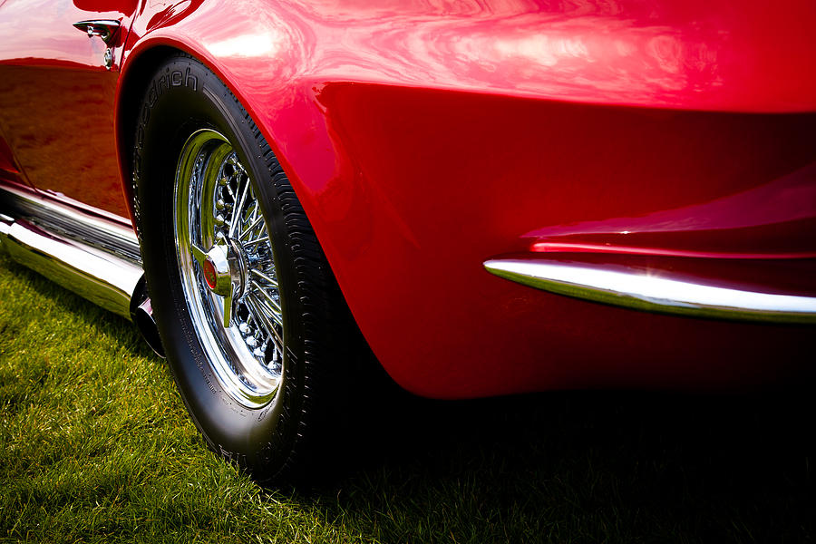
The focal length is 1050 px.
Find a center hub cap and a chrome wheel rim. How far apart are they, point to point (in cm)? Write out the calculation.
Center hub cap: pixel (218, 270), depth ≈ 148.9 cm
Chrome wheel rim: pixel (228, 270), depth ≈ 148.6 cm
Gap across the image ≈ 1.5 cm
Depth gap = 148.9 − 148.6 = 0.3 cm
Straight-line distance = √(gap across the image² + depth gap²) = √(1.5² + 0.3²) = 1.5 cm
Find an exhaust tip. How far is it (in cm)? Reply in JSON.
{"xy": [145, 317], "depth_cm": 162.9}
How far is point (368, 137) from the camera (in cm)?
110.7
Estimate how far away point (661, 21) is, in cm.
100.9
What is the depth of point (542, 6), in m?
1.05
